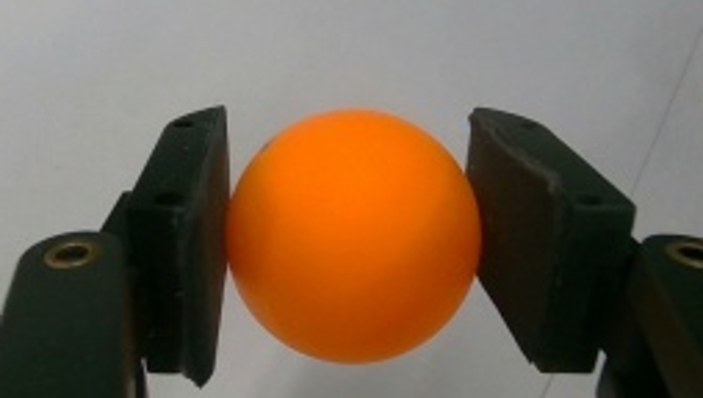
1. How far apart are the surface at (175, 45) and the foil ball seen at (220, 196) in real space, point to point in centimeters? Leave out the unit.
Can't see any foil ball.
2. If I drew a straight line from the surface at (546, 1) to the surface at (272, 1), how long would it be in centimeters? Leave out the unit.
11.2
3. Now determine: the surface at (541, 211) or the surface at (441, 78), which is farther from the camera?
surface at (441, 78)
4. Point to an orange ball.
(355, 236)
